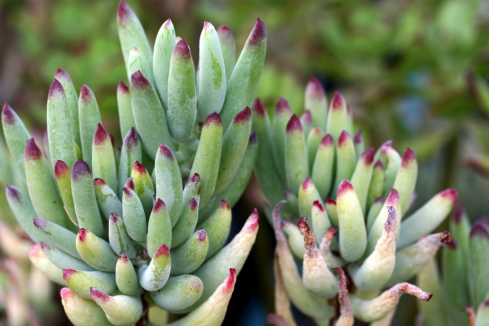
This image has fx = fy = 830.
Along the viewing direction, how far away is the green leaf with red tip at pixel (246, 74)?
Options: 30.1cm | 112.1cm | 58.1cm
30.1cm
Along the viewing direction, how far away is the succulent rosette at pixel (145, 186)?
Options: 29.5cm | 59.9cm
29.5cm
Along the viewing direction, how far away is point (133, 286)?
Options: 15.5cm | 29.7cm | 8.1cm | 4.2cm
29.7cm
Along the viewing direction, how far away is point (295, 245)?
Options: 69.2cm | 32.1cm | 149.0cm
32.1cm
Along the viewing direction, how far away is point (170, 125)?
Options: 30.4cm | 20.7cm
30.4cm
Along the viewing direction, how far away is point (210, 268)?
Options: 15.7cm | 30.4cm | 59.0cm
30.4cm
